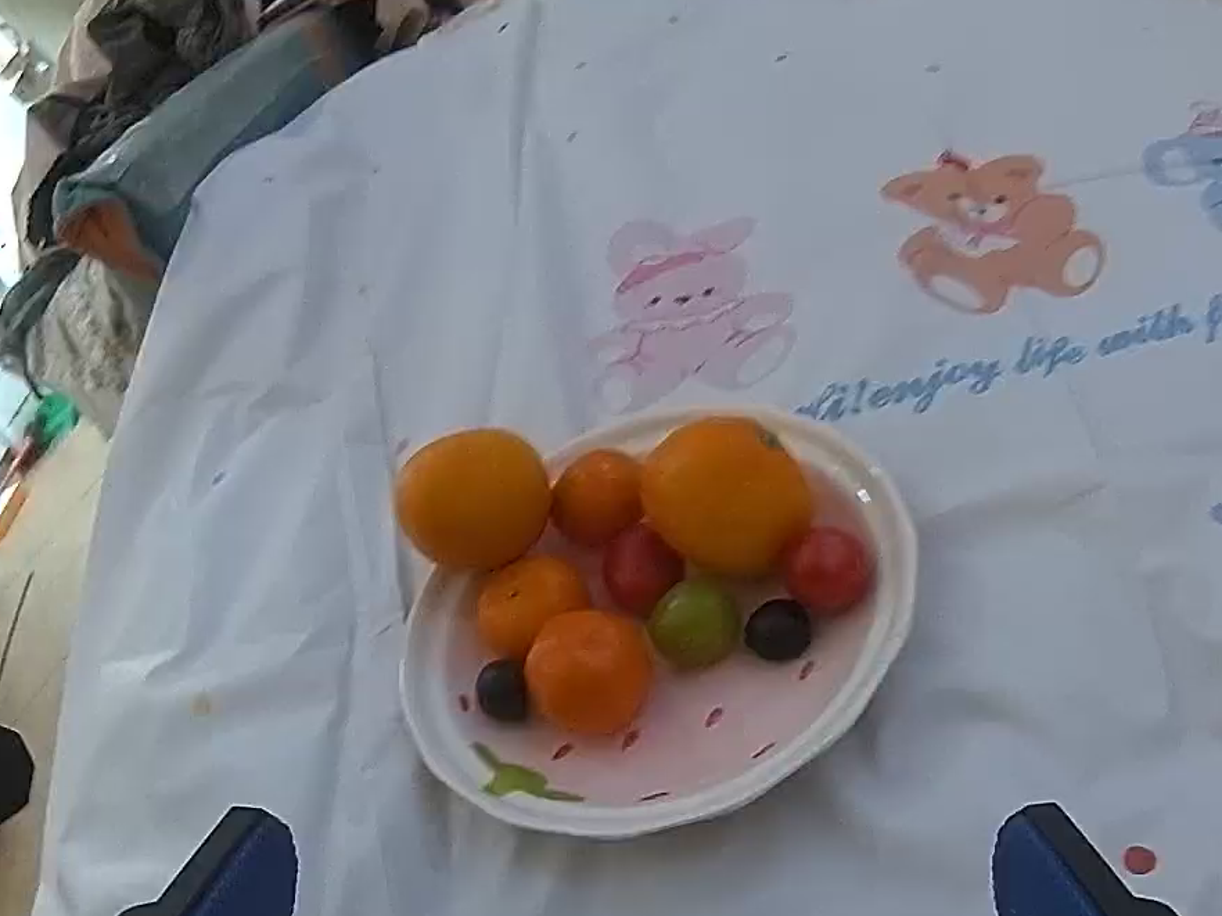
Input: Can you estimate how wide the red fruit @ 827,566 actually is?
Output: For the red fruit @ 827,566, the width is 3.0 cm.
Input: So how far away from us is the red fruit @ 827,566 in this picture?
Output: The red fruit @ 827,566 has a depth from the camera of 28.6 cm.
